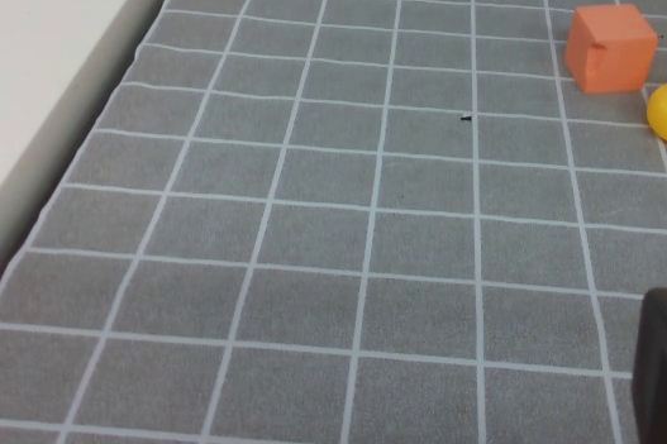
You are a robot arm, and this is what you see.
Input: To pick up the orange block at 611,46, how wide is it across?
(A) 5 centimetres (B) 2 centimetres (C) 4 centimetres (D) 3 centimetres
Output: A
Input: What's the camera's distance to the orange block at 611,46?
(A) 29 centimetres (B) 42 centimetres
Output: B
